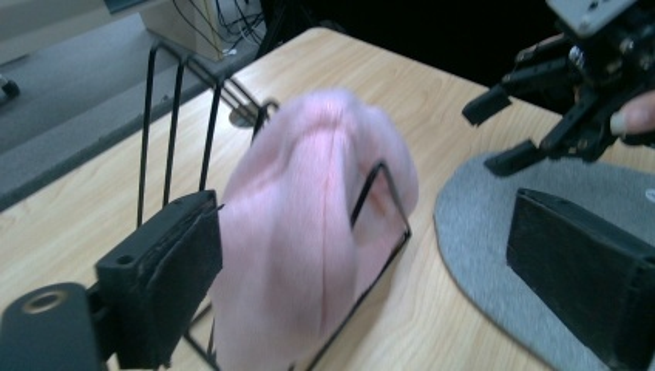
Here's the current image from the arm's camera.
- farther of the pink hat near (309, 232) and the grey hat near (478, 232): the grey hat
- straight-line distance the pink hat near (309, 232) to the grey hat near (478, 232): 25.0 centimetres
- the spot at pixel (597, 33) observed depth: 19.7 centimetres
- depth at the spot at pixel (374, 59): 51.7 centimetres
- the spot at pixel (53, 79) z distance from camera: 145.9 centimetres
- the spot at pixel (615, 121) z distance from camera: 22.7 centimetres
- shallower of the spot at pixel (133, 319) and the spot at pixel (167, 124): the spot at pixel (133, 319)
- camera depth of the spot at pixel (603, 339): 6.7 centimetres
